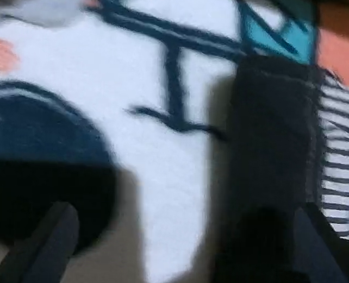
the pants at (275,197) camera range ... 0.15 m
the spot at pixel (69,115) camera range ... 0.18 m
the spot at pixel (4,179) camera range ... 0.16 m
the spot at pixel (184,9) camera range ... 0.21 m
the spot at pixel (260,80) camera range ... 0.16 m
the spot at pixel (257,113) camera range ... 0.16 m
